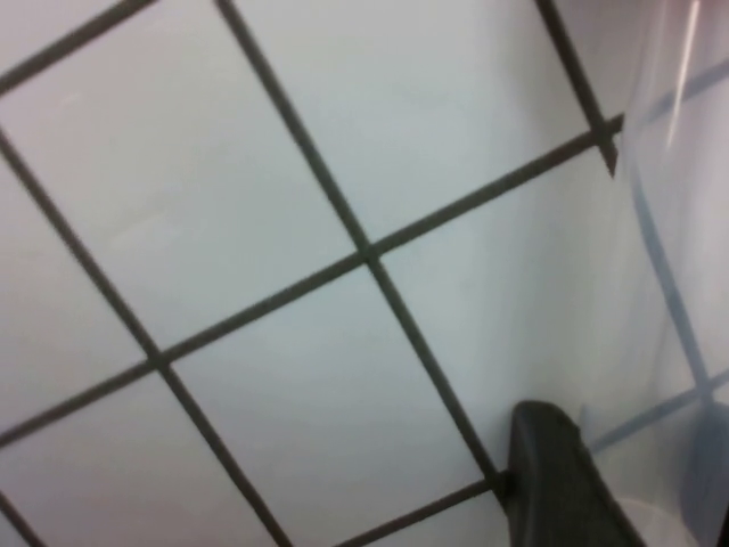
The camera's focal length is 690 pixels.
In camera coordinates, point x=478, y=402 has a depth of 4.8 inches.
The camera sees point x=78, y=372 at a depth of 4.7 inches.
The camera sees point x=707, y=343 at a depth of 4.5 inches.
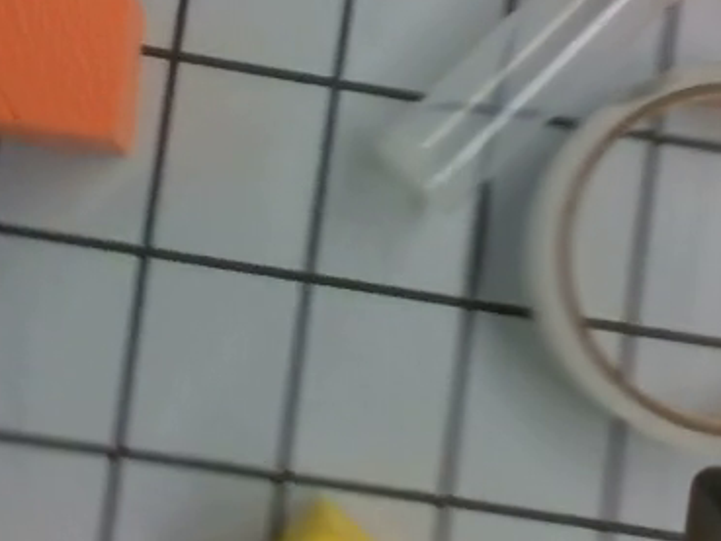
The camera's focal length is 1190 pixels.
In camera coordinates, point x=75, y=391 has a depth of 11.3 inches.
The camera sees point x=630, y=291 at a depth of 11.6 inches.
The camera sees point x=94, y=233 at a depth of 11.4 inches.
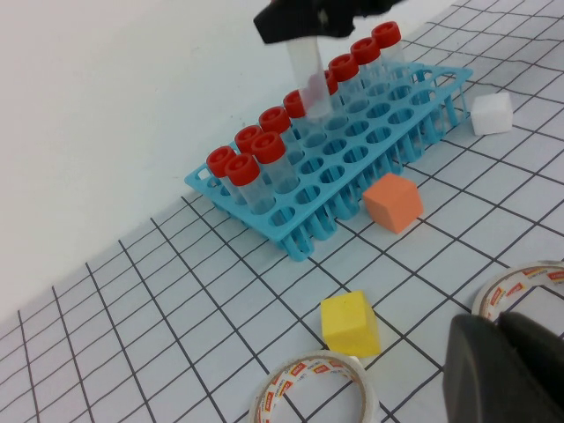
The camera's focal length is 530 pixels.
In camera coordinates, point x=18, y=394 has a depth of 21.5 inches.
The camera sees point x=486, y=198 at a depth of 18.8 inches.
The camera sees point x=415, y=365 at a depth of 15.0 inches.
